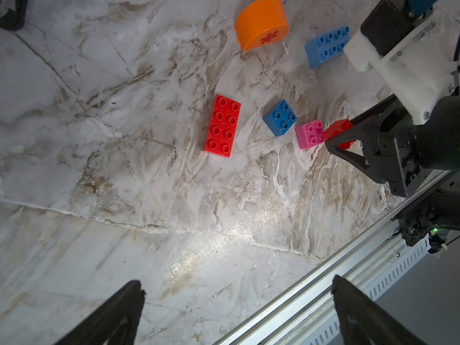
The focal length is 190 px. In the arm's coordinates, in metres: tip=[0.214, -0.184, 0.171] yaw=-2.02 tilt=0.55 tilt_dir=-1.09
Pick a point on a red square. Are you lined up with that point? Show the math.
Red square: at (222, 128)
Going straight down, the gripper lands at: (194, 217)
Error right in the image ≈ 0.031 m
Error up in the image ≈ 0.102 m
Image right, in the arm's axes = (cos(yaw), sin(yaw)) = (cos(-2.02), sin(-2.02)) = (-0.434, -0.901)
Image up, in the arm's axes = (-sin(yaw), cos(yaw)) = (0.901, -0.434)
Move = error right × image right + error up × image up = 0.031 × (-0.434, -0.901) + 0.102 × (0.901, -0.434) = (0.078, -0.072) m
Target = tip + move = (0.214, -0.184) + (0.078, -0.072) = (0.292, -0.256) m
Distance to move = √(0.078² + (-0.072)²) = 0.106 m
Lined up (within 0.02 m)? 0.106 ≥ 0.02, so no
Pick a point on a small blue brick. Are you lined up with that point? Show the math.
Small blue brick: at (325, 47)
Going straight down, the gripper lands at: (194, 217)
Error right in the image ≈ 0.180 m
Error up in the image ≈ 0.217 m
Image right, in the arm's axes = (cos(yaw), sin(yaw)) = (cos(-2.02), sin(-2.02)) = (-0.434, -0.901)
Image up, in the arm's axes = (-sin(yaw), cos(yaw)) = (0.901, -0.434)
Move = error right × image right + error up × image up = 0.180 × (-0.434, -0.901) + 0.217 × (0.901, -0.434) = (0.117, -0.256) m
Target = tip + move = (0.214, -0.184) + (0.117, -0.256) = (0.331, -0.440) m
Distance to move = √(0.117² + (-0.256)²) = 0.281 m
Lined up (within 0.02 m)? 0.281 ≥ 0.02, so no
